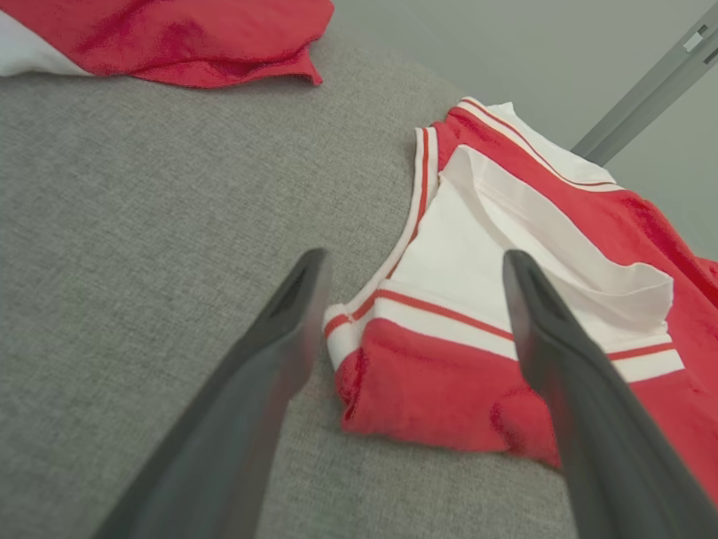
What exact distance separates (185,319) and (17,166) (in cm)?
7.3

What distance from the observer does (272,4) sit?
224mm

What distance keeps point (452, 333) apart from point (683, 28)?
657mm

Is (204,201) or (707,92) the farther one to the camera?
(707,92)

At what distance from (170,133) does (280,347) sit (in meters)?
0.13

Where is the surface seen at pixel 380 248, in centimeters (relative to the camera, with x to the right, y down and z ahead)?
(0.9, -0.9, 18.4)

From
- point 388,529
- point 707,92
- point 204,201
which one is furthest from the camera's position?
point 707,92

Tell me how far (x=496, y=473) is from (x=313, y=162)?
14.6 centimetres

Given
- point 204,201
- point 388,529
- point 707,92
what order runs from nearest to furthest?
point 388,529, point 204,201, point 707,92

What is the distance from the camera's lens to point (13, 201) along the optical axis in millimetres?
136

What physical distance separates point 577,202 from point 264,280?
0.21 metres

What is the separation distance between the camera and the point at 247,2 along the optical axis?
0.21 m

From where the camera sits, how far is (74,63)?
162mm

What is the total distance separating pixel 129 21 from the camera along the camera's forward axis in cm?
17.5

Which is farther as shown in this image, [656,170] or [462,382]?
[656,170]

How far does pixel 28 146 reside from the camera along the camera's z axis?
147mm

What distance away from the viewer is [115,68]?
0.566 ft

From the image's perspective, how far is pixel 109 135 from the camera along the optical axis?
161mm

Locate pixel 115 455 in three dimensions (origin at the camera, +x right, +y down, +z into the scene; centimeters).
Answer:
(-6.0, 4.6, 11.4)

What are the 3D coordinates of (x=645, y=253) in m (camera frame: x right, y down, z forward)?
(0.184, -0.010, 0.260)

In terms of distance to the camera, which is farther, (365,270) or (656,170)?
(656,170)

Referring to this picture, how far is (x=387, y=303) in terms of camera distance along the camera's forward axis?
0.16 m

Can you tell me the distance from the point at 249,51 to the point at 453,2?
49.5cm
